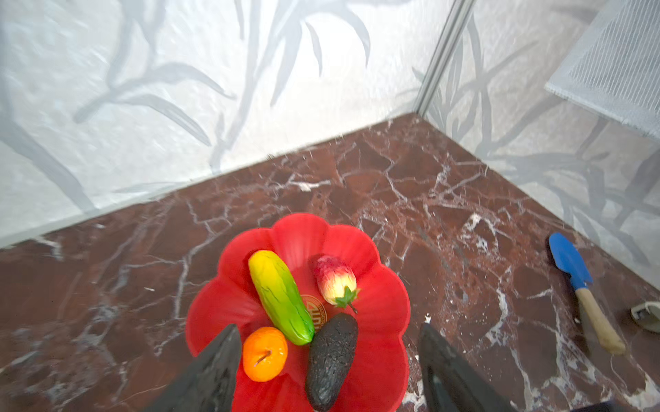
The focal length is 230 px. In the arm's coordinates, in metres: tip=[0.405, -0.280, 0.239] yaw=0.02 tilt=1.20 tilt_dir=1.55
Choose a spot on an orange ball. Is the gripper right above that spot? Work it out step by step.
Orange ball: pixel (264, 346)
Where the gripper would land: (306, 392)
Error right in the picture ≈ -0.047 m
Error up in the picture ≈ 0.036 m
Picture right, in the arm's axes = (cos(yaw), sin(yaw)) = (cos(0.02), sin(0.02)) = (1.000, 0.020)
Picture up, in the arm's axes = (-sin(yaw), cos(yaw)) = (-0.020, 1.000)
Move = error right × picture right + error up × picture up = -0.047 × (1.000, 0.020) + 0.036 × (-0.020, 1.000) = (-0.048, 0.035) m
New position = tip + move = (0.405, -0.280) + (-0.048, 0.035) = (0.357, -0.245) m
Length of the move = √((-0.048)² + 0.035²) = 0.059 m
Lined up (within 0.02 m)? 0.059 ≥ 0.02, so no
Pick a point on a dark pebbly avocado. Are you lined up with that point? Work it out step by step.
Dark pebbly avocado: pixel (335, 339)
Where the gripper would land: (306, 392)
Error right in the picture ≈ 0.029 m
Error up in the picture ≈ 0.041 m
Picture right, in the arm's axes = (cos(yaw), sin(yaw)) = (cos(0.02), sin(0.02)) = (1.000, 0.020)
Picture up, in the arm's axes = (-sin(yaw), cos(yaw)) = (-0.020, 1.000)
Move = error right × picture right + error up × picture up = 0.029 × (1.000, 0.020) + 0.041 × (-0.020, 1.000) = (0.028, 0.042) m
New position = tip + move = (0.405, -0.280) + (0.028, 0.042) = (0.433, -0.238) m
Length of the move = √(0.028² + 0.042²) = 0.050 m
Lined up (within 0.02 m)? 0.050 ≥ 0.02, so no
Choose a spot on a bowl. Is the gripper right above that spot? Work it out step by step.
Bowl: pixel (301, 236)
Where the gripper would land: (306, 392)
Error right in the picture ≈ -0.018 m
Error up in the picture ≈ 0.172 m
Picture right, in the arm's axes = (cos(yaw), sin(yaw)) = (cos(0.02), sin(0.02)) = (1.000, 0.020)
Picture up, in the arm's axes = (-sin(yaw), cos(yaw)) = (-0.020, 1.000)
Move = error right × picture right + error up × picture up = -0.018 × (1.000, 0.020) + 0.172 × (-0.020, 1.000) = (-0.021, 0.172) m
New position = tip + move = (0.405, -0.280) + (-0.021, 0.172) = (0.384, -0.108) m
Length of the move = √((-0.021)² + 0.172²) = 0.173 m
Lined up (within 0.02 m)? 0.173 ≥ 0.02, so no
